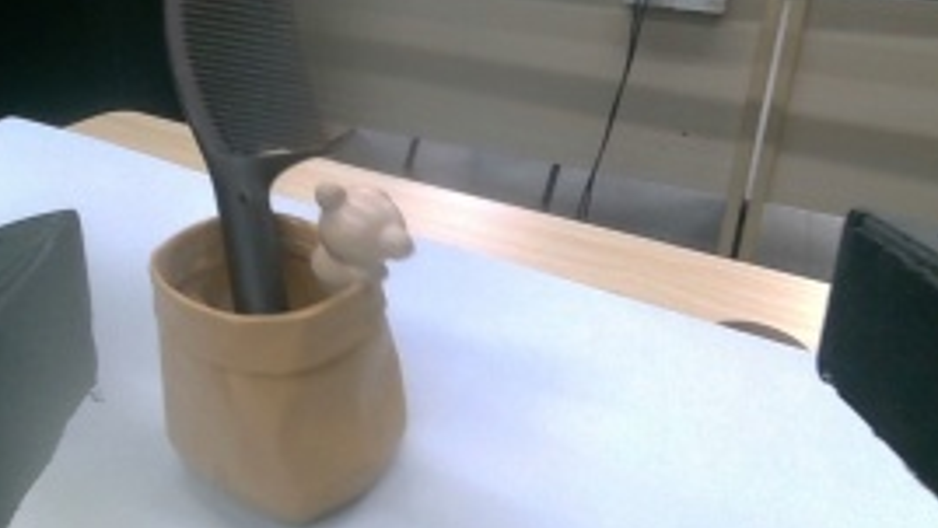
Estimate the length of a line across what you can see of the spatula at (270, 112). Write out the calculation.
True size ≈ 4.9 cm
Edges: (192, 134), (313, 100)
Size in pixels = √((313 - 192)² + (134 - 100)²) = 126 px
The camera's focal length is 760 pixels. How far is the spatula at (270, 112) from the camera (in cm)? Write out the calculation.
Depth = focal length × true size / size in pixels = 760 × 4.9 / 126 = 29.6 cm
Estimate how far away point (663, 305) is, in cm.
39.2
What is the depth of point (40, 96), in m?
1.470
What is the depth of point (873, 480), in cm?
25.8
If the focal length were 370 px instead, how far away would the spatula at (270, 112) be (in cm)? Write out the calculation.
Depth = focal length × true size / size in pixels = 370 × 4.9 / 126 = 14.4 cm
